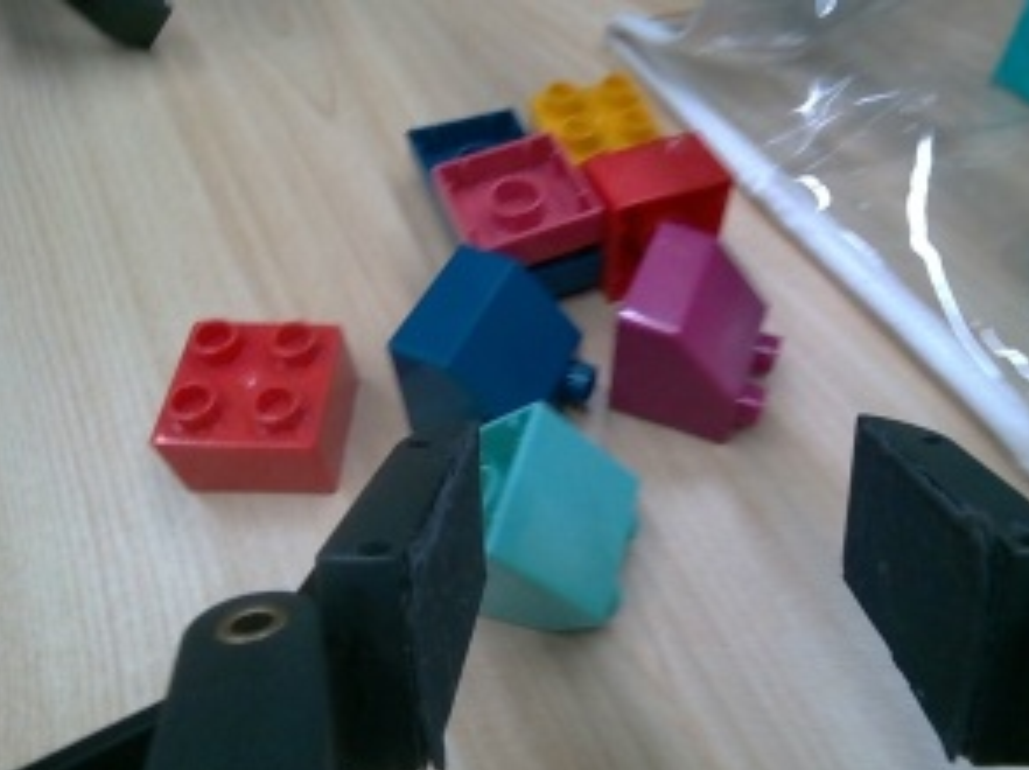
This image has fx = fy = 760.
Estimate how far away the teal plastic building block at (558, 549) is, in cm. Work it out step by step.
Actual size ≈ 4.0 cm
Endpoints: (558, 414), (558, 628)
Size in the image = 628 - 414 = 214 px
Distance from the camera = focal length * actual size / size in the image = 760 * 4.0 / 214 = 14.2 cm
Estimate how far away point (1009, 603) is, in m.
0.07
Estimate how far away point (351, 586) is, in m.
0.07
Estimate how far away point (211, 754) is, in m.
0.05
